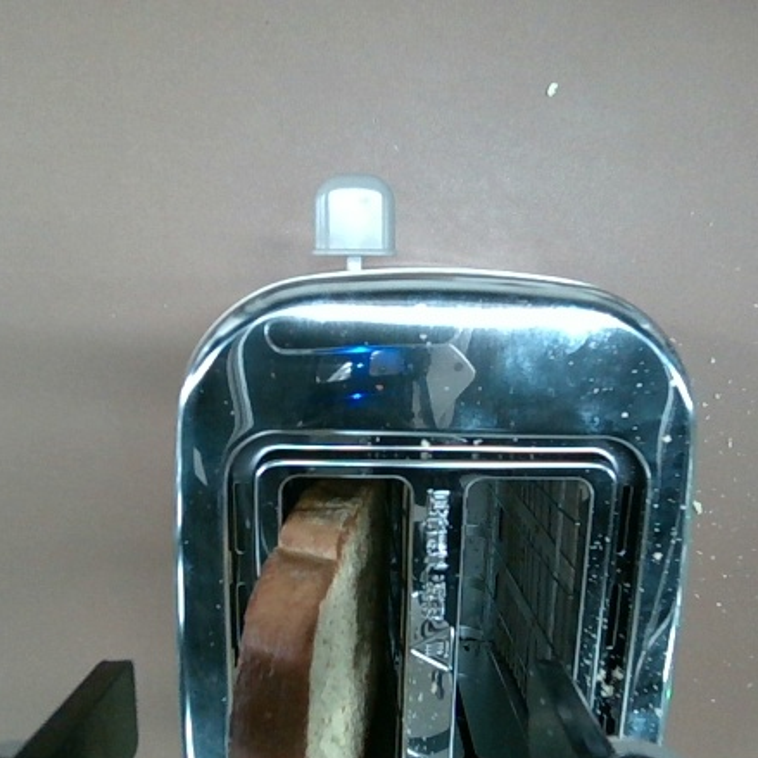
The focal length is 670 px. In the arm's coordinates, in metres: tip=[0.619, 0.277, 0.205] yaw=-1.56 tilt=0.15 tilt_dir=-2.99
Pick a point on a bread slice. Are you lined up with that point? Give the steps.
Bread slice: pixel (311, 637)
Spot straight below the gripper: (335, 671)
Error right in the picture ≈ -0.005 m
Error up in the picture ≈ 0.014 m
Picture right, in the arm's axes = (cos(yaw), sin(yaw)) = (cos(-1.56), sin(-1.56)) = (0.011, -1.000)
Picture up, in the arm's axes = (-sin(yaw), cos(yaw)) = (1.000, 0.011)
Move = error right × picture right + error up × picture up = -0.005 × (0.011, -1.000) + 0.014 × (1.000, 0.011) = (0.014, 0.005) m
Goal = tip + move = (0.619, 0.277) + (0.014, 0.005) = (0.633, 0.282) m
Length of the move = √(0.014² + 0.005²) = 0.015 m
Lined up (within 0.02 m)? 0.015 < 0.02, so yes
